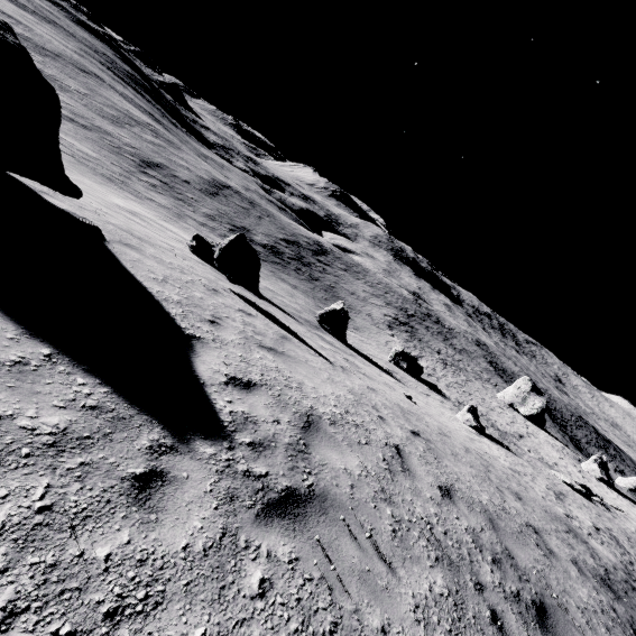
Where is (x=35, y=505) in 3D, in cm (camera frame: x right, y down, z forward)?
(-165, 110, 218)

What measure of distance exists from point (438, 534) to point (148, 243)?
10.0m

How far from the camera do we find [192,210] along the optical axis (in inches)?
1405

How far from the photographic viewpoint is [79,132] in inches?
1277

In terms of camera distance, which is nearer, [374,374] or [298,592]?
[298,592]

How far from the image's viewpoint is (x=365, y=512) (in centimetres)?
416

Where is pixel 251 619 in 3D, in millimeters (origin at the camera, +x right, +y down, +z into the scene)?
(-417, 1931, 2325)

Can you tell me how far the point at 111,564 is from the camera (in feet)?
7.01

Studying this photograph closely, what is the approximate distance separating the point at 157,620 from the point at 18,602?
0.67 meters

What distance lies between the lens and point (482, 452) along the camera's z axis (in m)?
13.6

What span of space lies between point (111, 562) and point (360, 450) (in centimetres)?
388

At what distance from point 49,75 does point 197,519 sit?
64936 mm

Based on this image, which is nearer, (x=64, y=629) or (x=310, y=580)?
(x=64, y=629)

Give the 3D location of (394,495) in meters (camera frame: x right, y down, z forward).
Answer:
(1.07, 2.46, 4.95)

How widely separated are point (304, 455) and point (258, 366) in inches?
80.0

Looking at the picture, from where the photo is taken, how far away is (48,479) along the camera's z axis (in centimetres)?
235

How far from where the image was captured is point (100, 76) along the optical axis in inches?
3078

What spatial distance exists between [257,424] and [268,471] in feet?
2.46

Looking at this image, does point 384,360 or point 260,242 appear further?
point 260,242

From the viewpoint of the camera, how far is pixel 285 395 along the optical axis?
5.59m

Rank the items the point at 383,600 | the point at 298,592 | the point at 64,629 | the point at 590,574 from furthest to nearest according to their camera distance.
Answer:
the point at 590,574 > the point at 383,600 > the point at 298,592 > the point at 64,629

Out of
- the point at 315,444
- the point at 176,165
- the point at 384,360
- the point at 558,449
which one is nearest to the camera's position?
the point at 315,444

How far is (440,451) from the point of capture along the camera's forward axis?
8633 millimetres
